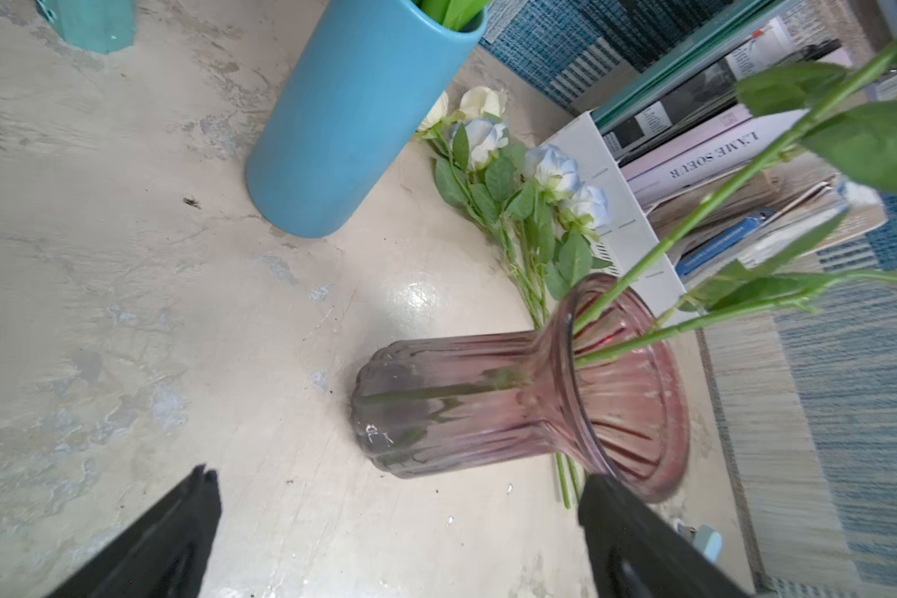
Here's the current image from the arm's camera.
Is the purple vase to your left, gripper-wise? (Y/N) N
Need depth of the purple vase from the camera. Report lengths in inches. No need to be exact. Use a full sentence. The camera sees the purple vase at a depth of 8 inches.
